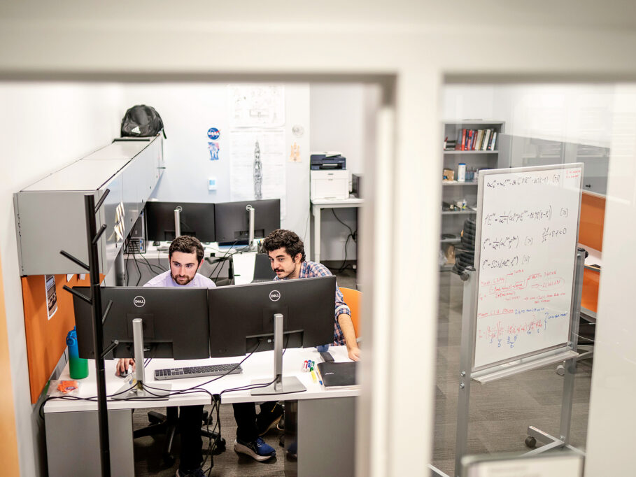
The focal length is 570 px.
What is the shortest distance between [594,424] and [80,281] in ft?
9.92

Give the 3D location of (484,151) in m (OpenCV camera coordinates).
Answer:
(0.85, -0.44, 2.94)

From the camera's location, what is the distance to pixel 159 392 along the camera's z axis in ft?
9.56

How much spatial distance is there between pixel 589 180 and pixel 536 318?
761 millimetres

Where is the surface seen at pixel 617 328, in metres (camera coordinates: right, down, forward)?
(1.04, 0.31, 2.01)

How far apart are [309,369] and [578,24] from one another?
8.67 feet

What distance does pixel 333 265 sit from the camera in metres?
7.68

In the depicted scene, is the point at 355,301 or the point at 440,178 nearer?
the point at 440,178

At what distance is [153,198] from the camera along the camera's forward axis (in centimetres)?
657

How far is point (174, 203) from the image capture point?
4.85 meters

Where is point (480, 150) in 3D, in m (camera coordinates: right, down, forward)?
(0.82, -0.45, 2.93)

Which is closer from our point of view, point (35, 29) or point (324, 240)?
point (35, 29)

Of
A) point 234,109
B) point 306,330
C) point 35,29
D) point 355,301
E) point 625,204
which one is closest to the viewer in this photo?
point 35,29

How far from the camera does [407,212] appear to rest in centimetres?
81

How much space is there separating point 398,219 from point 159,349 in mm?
2345

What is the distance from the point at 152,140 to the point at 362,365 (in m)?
5.10

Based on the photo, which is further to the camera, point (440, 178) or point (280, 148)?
point (280, 148)

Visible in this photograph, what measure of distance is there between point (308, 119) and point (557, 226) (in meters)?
4.27

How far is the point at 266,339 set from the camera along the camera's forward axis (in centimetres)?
296

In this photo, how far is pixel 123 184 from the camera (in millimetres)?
3565

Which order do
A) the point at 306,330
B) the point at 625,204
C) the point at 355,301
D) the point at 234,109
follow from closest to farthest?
the point at 625,204, the point at 306,330, the point at 355,301, the point at 234,109

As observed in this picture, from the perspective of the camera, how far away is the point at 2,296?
244 centimetres

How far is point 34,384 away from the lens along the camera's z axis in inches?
112
